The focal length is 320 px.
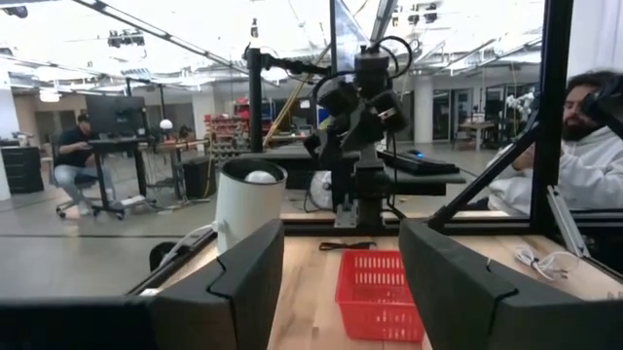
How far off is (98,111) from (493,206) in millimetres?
3881

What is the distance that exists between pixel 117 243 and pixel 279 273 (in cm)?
347.1

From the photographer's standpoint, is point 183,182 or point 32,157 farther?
point 32,157

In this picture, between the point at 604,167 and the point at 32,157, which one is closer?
the point at 604,167

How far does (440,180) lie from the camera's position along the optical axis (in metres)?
0.999

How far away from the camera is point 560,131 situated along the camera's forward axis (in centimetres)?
61.0

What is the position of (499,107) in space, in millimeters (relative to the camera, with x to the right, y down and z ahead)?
(2641, -1008, 4458)

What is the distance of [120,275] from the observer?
234.7 centimetres

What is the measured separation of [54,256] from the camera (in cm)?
275.2

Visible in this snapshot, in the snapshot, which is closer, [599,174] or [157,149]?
[599,174]

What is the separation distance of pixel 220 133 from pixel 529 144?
4347mm

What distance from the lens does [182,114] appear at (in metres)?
4.661

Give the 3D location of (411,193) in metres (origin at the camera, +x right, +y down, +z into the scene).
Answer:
(0.313, 0.051, 1.020)

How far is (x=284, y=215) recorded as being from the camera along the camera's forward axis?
33.05 inches

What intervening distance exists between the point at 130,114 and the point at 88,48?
1.594 meters

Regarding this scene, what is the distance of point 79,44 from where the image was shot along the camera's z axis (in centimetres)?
432.4

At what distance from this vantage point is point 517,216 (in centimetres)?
71.0
